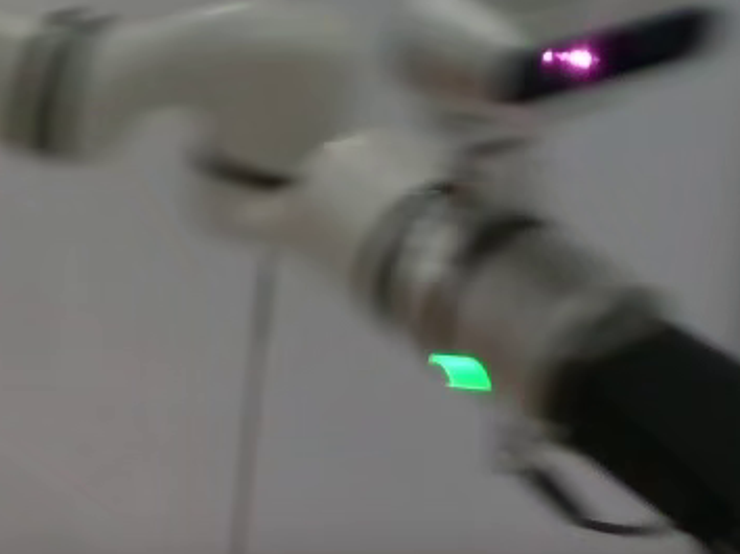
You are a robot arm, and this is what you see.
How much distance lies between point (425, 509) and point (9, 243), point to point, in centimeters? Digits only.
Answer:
34
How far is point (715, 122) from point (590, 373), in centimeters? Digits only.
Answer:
56
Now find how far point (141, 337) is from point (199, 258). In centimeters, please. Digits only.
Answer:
7
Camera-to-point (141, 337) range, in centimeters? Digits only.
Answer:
85
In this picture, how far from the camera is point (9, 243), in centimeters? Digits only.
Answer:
82
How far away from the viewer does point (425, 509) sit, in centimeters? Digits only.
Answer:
92
